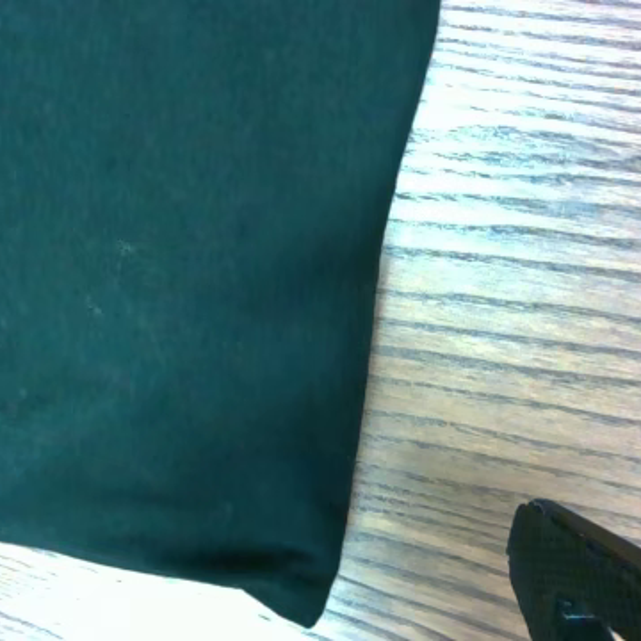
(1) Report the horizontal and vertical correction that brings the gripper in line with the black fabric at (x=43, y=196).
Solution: Move the gripper 6.4 cm to the left and 2.9 cm up.
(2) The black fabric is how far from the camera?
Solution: About 18.8 cm from the camera.
